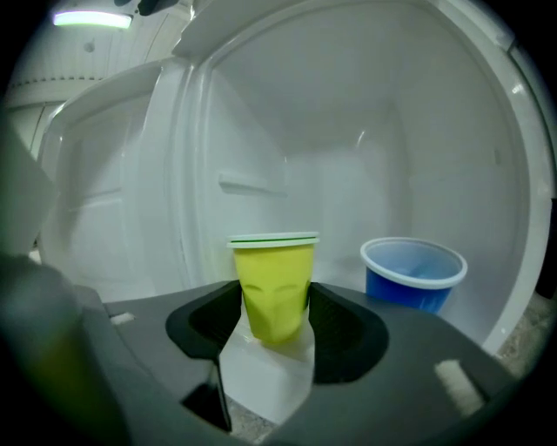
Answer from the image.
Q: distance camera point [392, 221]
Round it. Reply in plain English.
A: I'd estimate 0.15 metres.
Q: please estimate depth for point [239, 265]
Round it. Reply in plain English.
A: It's 0.08 metres away.
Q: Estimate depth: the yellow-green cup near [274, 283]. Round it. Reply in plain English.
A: Looks like 0.07 metres.
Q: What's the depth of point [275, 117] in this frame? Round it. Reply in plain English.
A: I'd say 0.20 metres.
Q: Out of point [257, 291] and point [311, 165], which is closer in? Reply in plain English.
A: The nearer one is point [257, 291].
